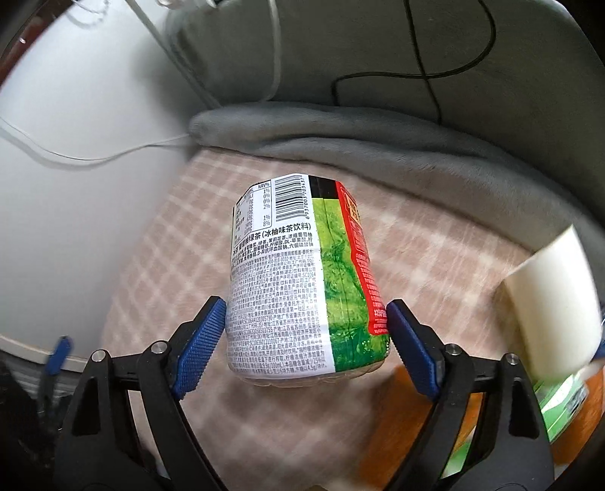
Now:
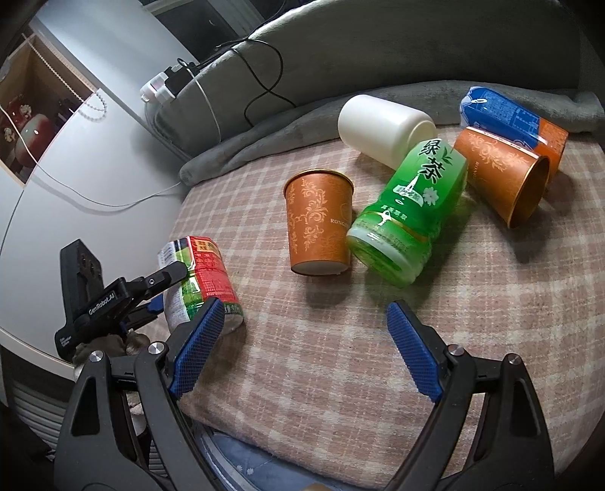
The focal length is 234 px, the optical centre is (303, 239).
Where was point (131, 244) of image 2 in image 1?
[105, 213]
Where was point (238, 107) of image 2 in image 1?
[329, 64]
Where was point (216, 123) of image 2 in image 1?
[276, 72]
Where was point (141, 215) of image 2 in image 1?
[125, 173]
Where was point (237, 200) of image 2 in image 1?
hidden
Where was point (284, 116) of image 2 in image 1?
[412, 128]
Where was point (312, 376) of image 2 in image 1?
out of view
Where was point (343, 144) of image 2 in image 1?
[483, 240]
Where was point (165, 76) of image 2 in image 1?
out of view
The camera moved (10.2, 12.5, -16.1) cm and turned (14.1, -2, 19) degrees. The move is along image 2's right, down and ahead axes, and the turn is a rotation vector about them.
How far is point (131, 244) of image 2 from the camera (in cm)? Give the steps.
Same point in image 1: (105, 213)
Lens distortion: too large to triangulate
Depth by eye ≈ 45.0 cm
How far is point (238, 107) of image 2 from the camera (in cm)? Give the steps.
Same point in image 1: (329, 64)
Lens distortion: too large to triangulate
Depth by eye ≈ 36.2 cm
